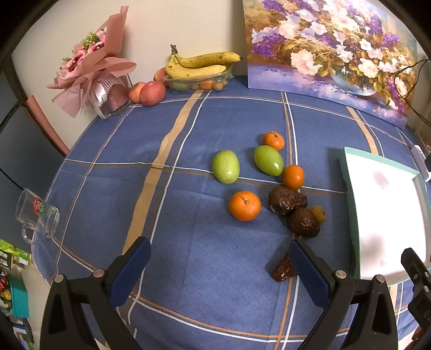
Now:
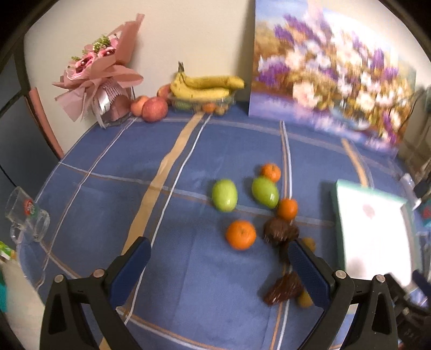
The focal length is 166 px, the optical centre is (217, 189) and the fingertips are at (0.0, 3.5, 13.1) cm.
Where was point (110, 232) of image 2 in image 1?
[116, 216]
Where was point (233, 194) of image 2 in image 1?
[235, 164]
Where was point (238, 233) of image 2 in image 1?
[240, 204]
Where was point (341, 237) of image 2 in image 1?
[352, 205]
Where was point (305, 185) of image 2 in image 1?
[311, 152]
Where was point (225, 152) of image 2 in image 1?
[225, 125]
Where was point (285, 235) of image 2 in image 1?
[292, 204]
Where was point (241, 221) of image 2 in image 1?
[244, 192]
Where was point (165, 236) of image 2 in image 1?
[169, 215]
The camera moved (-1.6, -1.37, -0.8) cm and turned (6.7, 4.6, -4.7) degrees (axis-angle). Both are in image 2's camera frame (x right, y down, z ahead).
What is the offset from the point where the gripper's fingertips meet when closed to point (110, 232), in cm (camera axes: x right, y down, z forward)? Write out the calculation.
Match in image 1: (116, 216)
Lens distortion: too large to triangulate
Depth by eye ≈ 22.5 cm
Right of the camera ≈ -17.7 cm
Down from the camera ≈ 7.1 cm
From the fingertips = (right, down, depth) - fingertips = (-17.7, 7.1, 22.5) - (0.0, 3.5, 13.1) = (-17.7, 3.6, 9.4) cm
If I closed now, would that point be between the fingertips? no
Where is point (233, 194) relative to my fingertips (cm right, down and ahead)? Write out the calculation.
Match in image 1: (235, 164)
Lens distortion: too large to triangulate
Depth by eye ≈ 23.7 cm
Right of the camera = (x - centre x) · depth / focal length = (233 - 217) · 23.7 / 166 = 2.3 cm
Down from the camera = (y - centre y) · depth / focal length = (194 - 189) · 23.7 / 166 = 0.7 cm
From the fingertips = (right, down, depth) - fingertips = (2.3, 0.7, 23.7) - (0.0, 3.5, 13.1) = (2.3, -2.8, 10.6) cm
If I closed now, would that point be between the fingertips? no
